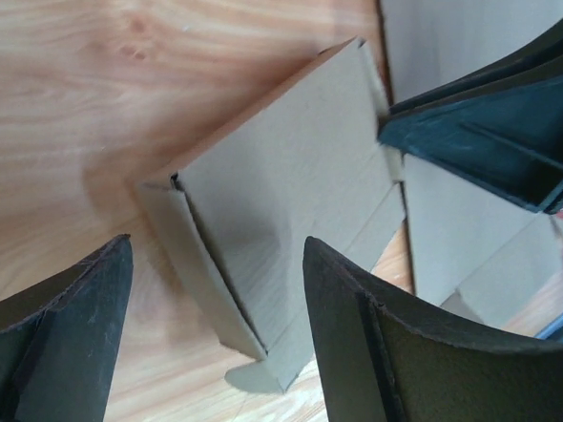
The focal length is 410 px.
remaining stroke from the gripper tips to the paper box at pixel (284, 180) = 26mm
